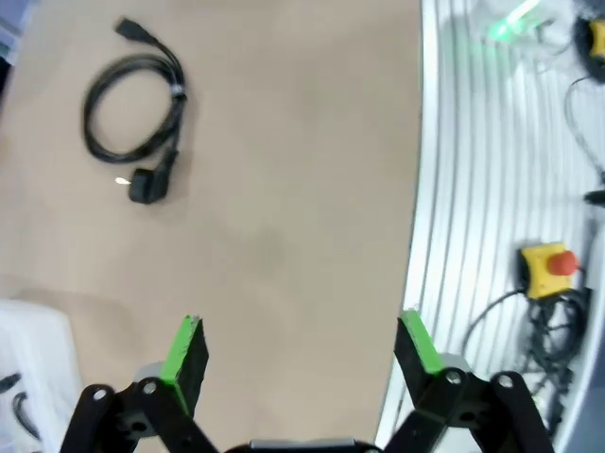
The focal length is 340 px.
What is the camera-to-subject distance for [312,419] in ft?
1.158

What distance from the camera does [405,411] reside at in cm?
50.1

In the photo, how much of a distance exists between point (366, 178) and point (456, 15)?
0.419 m

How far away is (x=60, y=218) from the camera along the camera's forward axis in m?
0.354

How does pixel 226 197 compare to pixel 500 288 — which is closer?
pixel 226 197

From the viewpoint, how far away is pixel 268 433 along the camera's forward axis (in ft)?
1.163

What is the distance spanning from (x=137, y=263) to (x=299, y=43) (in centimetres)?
30.6

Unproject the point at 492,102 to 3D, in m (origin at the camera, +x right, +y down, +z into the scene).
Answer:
(0.320, -0.218, 0.487)

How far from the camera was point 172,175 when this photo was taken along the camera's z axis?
0.350m

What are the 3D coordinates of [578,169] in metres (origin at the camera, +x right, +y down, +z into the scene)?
(0.519, -0.118, 0.487)

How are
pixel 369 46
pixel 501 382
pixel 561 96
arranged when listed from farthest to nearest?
pixel 561 96 > pixel 369 46 > pixel 501 382

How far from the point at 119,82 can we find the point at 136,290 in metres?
0.250

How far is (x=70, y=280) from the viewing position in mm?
355

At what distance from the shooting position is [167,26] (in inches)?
13.68

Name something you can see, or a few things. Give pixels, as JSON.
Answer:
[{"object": "plug cable", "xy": [176, 89]}]

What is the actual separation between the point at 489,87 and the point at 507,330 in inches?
16.32

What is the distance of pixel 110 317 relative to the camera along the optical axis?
0.355 m

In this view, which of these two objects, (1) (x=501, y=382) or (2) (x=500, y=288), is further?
(2) (x=500, y=288)
